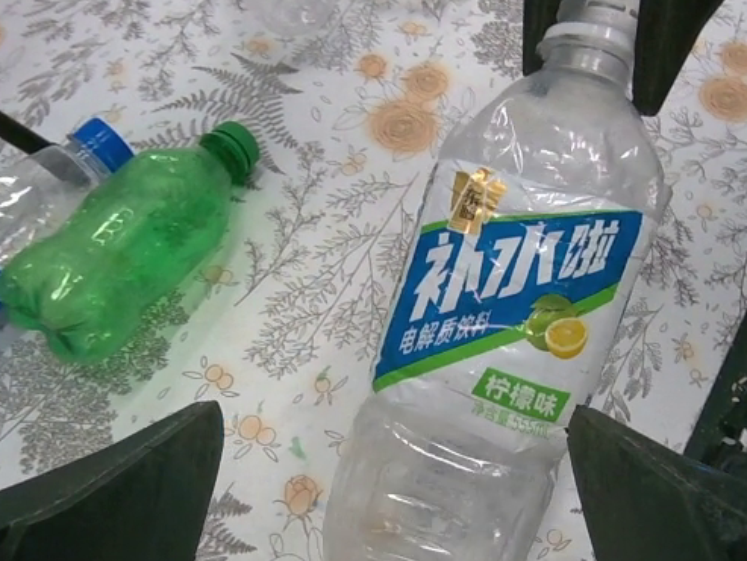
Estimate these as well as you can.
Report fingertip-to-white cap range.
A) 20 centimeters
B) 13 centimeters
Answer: B
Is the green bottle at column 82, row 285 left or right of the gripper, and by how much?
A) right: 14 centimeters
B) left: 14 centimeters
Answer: B
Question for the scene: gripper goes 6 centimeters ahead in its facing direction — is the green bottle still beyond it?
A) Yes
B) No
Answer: A
